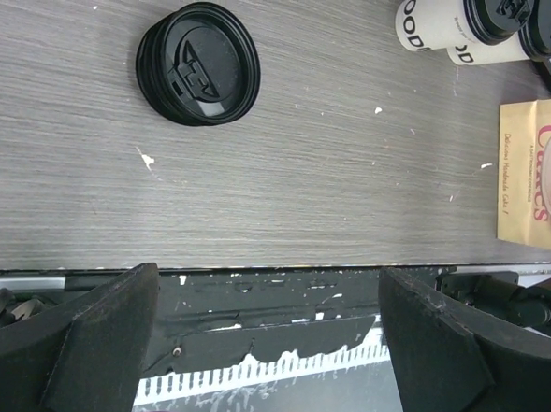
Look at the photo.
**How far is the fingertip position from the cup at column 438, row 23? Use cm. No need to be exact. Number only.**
41

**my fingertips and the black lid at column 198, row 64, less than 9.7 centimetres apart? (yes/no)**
No

